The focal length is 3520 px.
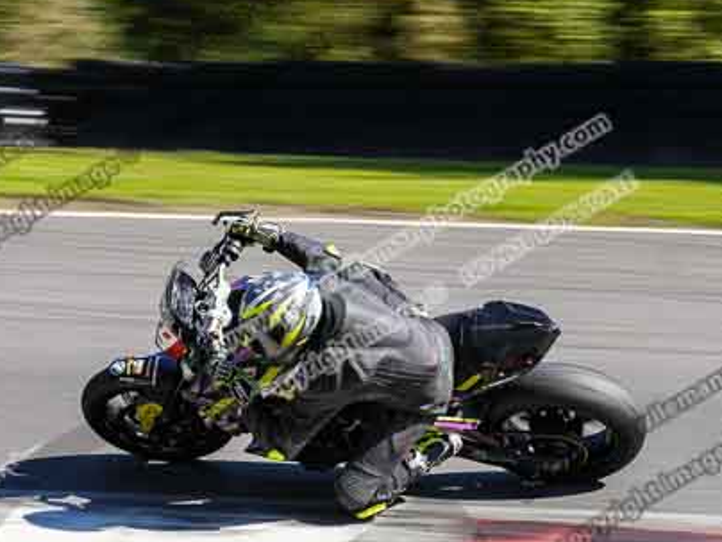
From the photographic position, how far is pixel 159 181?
30775 millimetres

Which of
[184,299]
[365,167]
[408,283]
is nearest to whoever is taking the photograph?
[184,299]

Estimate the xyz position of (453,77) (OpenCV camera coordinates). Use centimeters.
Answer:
(90, -189, 3454)

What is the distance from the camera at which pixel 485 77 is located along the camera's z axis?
34491mm

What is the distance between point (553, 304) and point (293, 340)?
8.18m

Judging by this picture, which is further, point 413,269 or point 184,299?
point 413,269

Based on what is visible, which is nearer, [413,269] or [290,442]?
[290,442]

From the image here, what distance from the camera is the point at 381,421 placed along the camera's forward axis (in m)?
14.8

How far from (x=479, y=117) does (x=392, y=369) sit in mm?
20174

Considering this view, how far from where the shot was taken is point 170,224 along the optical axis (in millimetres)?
26789

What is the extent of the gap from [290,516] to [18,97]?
70.3 feet

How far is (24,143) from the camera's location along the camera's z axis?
36.1m

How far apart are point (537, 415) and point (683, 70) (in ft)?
60.8

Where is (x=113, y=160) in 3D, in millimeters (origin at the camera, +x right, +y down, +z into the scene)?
(-2364, -1058, 33577)

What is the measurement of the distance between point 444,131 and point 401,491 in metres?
20.0

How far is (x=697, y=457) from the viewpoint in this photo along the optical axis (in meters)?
16.7

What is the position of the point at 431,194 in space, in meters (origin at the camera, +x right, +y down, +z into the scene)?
(0.60, -0.66, 30.12)

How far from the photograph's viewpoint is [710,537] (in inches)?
576

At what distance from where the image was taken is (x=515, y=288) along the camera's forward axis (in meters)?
23.0

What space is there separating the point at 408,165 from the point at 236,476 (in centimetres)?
1817

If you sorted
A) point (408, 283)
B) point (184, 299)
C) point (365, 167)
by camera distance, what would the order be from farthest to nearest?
point (365, 167) > point (408, 283) > point (184, 299)

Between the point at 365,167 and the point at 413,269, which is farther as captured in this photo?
the point at 365,167

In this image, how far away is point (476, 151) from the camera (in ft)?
113
